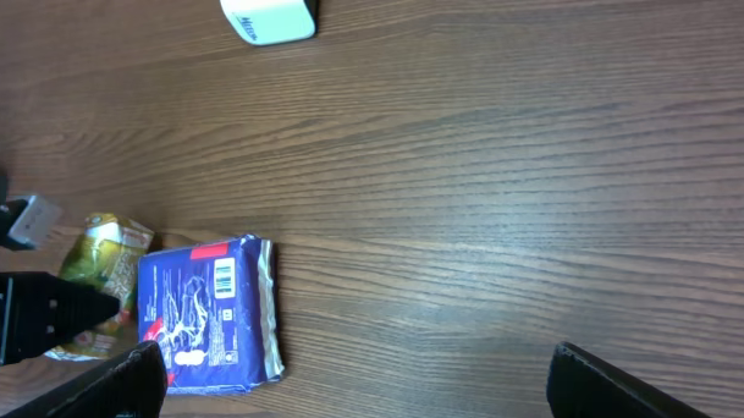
Give the horizontal offset in the image from the fingertips to the green packet @ column 115, row 240. A rough figure will do. Tell me briefly.
Around 23 cm left.

Looking at this frame, should the TCP go left to align with the purple packet @ column 207, row 315? (Y/N)
Y

How far should the end effector advance along its axis to be level with the green packet @ column 115, row 240? A rough figure will do. Tell me briefly.
Estimated 26 cm.

After a 40 cm push forward along its pointing axis, is the end effector still shy of the purple packet @ column 207, row 315? (Y/N)
N

